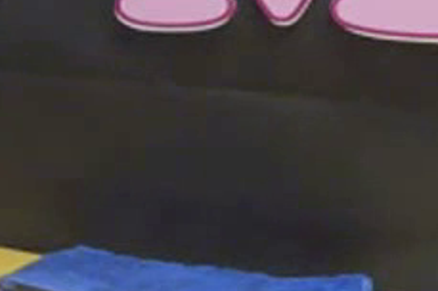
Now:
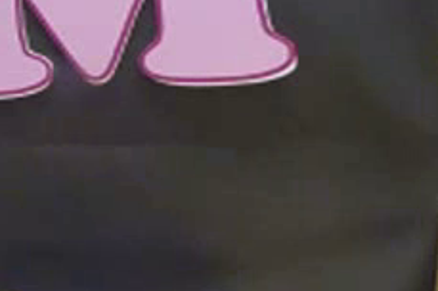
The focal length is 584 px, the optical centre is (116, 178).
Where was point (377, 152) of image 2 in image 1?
out of view
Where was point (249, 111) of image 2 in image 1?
[425, 77]
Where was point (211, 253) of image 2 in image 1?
[371, 223]
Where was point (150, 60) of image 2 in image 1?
[342, 7]
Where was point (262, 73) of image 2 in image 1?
out of view
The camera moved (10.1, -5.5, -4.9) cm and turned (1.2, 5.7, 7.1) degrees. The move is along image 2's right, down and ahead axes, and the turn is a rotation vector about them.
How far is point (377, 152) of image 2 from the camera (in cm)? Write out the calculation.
Match in image 1: out of view, so can't triangulate
Estimated depth ≈ 50.5 cm
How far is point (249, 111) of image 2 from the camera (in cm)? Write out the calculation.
Match in image 1: (425, 77)
Lens distortion: too large to triangulate
Estimated depth ≈ 52.9 cm
